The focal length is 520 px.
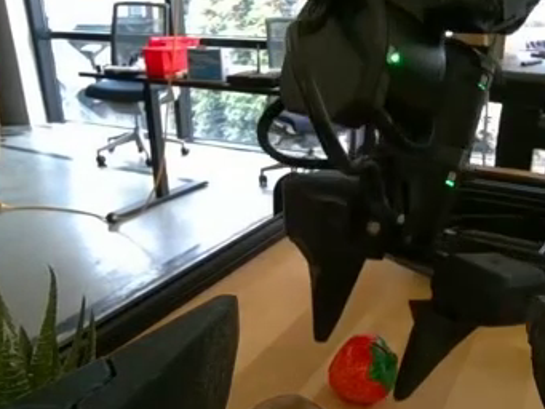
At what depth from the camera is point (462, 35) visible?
0.271m

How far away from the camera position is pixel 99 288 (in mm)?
2034

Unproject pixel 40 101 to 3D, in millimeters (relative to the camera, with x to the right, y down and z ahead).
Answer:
(-1761, -787, 4266)

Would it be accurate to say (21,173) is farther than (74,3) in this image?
No

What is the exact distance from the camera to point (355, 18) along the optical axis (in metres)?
0.247

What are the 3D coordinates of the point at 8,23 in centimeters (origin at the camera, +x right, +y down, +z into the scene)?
(-185.6, -128.7, 399.7)

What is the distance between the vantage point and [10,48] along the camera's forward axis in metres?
4.047

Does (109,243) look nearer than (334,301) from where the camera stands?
No

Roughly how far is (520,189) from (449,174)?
0.461 meters

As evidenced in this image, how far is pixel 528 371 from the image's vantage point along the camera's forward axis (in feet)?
1.157

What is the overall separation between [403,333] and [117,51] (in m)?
3.457

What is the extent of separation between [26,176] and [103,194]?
0.665 m

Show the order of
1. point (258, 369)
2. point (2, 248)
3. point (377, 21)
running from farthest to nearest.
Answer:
point (2, 248)
point (258, 369)
point (377, 21)

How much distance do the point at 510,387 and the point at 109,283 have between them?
191.5cm

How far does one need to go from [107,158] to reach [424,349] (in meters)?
3.643

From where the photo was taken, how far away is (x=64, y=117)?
4393 millimetres

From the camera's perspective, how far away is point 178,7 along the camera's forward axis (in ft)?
11.705

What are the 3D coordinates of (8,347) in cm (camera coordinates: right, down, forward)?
(-11.2, 6.2, 23.3)

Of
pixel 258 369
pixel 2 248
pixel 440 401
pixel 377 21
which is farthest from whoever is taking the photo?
pixel 2 248

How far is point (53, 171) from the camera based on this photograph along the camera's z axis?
3.447m

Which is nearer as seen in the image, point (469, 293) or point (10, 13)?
point (469, 293)

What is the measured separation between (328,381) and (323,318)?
0.043m

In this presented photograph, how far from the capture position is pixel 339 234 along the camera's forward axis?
0.276 m
